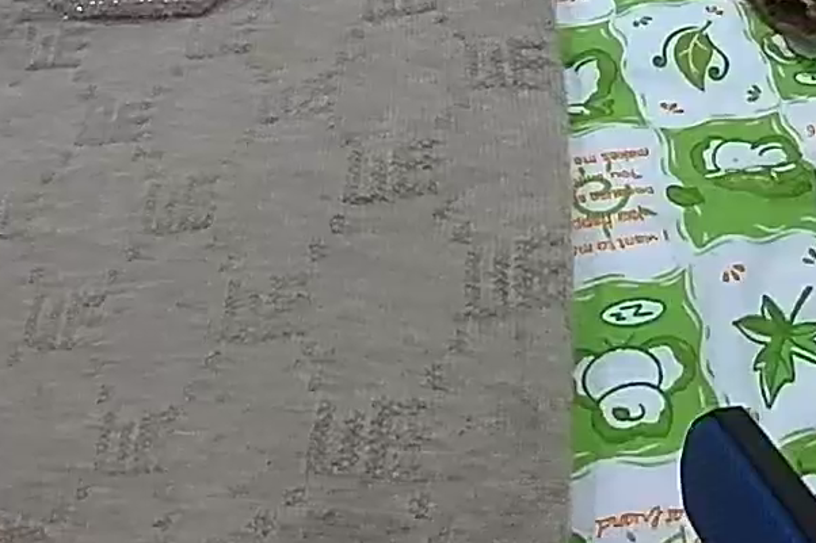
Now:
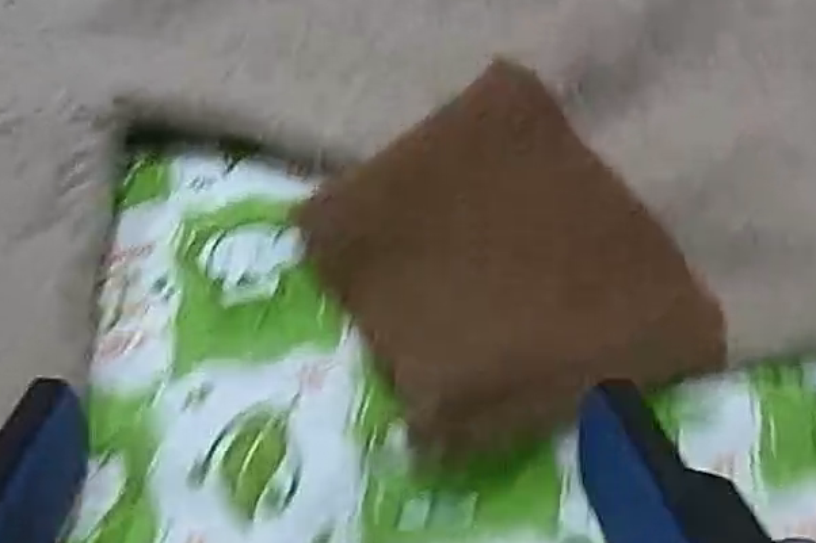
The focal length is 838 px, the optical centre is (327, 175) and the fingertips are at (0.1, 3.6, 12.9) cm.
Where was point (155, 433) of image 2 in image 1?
[619, 40]
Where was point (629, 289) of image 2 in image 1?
out of view
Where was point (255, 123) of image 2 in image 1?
out of view
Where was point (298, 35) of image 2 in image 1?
out of view
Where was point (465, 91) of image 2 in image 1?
out of view
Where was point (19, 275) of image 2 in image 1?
out of view
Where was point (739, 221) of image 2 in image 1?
out of view
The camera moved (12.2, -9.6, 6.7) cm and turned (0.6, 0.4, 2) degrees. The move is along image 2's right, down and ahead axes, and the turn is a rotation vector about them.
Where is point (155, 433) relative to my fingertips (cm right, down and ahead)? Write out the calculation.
Same point in image 1: (619, 40)
Lens distortion: large, but it has little effect on this depth
Without the rotation = (619, 40) rotated by (-0.6, -0.4, -2) degrees = (607, 39)
Shift in x = 607 - 155 = 452 px
Pixels from centre = 607 - 327 = 280 px
Depth = (focal length · move right - pixels from centre · move ahead) / shift = (838 · 12.2 - 280 · 6.7) / 452 = (10223.6 - 1876) / 452 = 8347.6 / 452 = 18.5 cm
Right of the camera ≈ -4.0 cm
Down from the camera ≈ 6.0 cm
From the fingertips = (right, down, depth) - fingertips = (-4.0, 6.0, 18.5) - (0.1, 3.6, 12.9) = (-4.1, 2.4, 5.6) cm
If I closed now, would that point be between the fingertips? no
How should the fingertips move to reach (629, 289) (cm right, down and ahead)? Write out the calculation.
Same point in image 1: out of view, so can't triangulate
Depth by eye ≈ 16.3 cm
Right of the camera ≈ 6.2 cm
Down from the camera ≈ 2.3 cm
From the fingertips = (right, down, depth) - fingertips = (6.2, 2.3, 16.3) - (0.1, 3.6, 12.9) = (6.1, -1.3, 3.4) cm
If I closed now, would that point be between the fingertips? no
